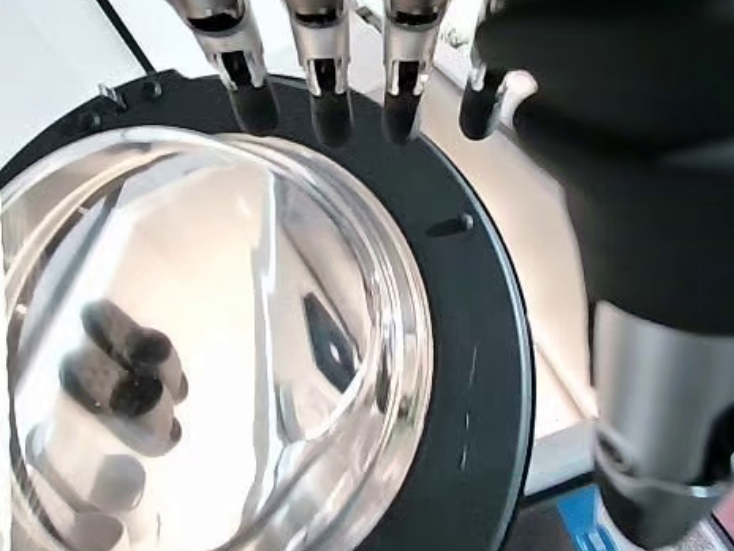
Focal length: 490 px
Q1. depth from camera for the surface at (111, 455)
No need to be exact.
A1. about 26 cm

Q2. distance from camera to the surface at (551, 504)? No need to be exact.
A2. about 29 cm

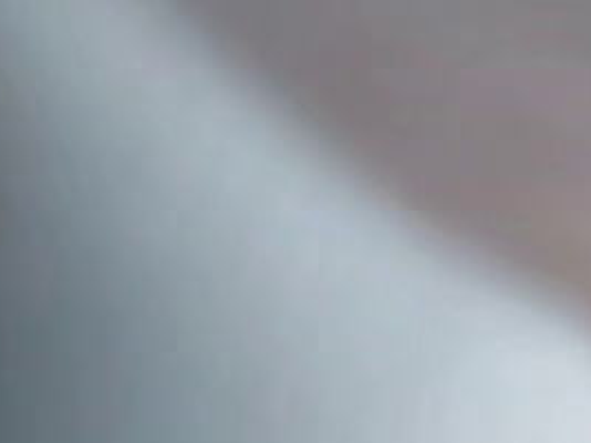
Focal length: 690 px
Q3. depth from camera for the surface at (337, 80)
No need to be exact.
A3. about 9 cm

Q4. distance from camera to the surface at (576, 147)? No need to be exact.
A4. about 10 cm

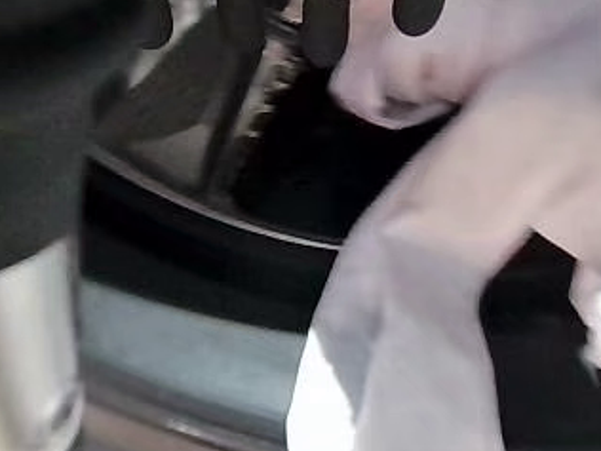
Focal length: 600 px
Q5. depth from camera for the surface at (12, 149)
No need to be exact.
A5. about 6 cm

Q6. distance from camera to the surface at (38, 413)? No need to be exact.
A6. about 8 cm

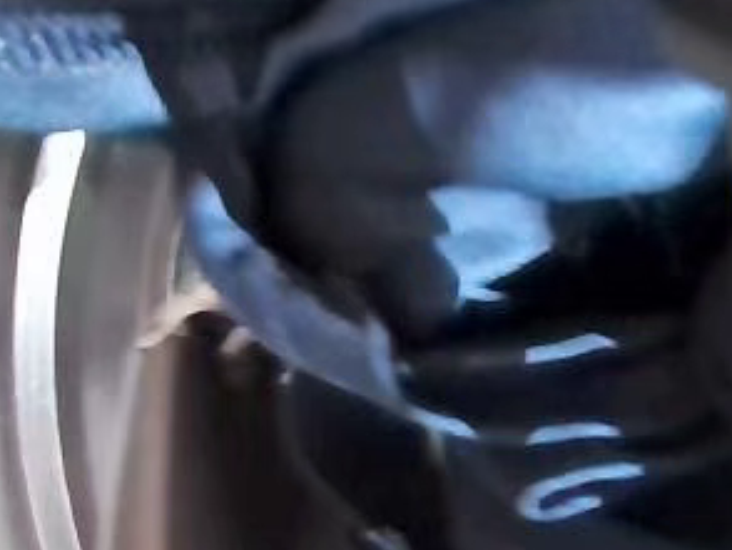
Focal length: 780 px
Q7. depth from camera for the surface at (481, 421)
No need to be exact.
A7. about 10 cm

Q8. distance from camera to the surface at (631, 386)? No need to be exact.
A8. about 10 cm

